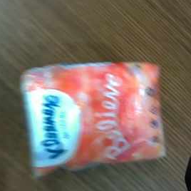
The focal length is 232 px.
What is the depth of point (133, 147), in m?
0.118
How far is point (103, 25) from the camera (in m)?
0.152
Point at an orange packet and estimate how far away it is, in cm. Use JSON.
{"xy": [91, 115], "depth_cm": 11.4}
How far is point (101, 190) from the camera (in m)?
0.143
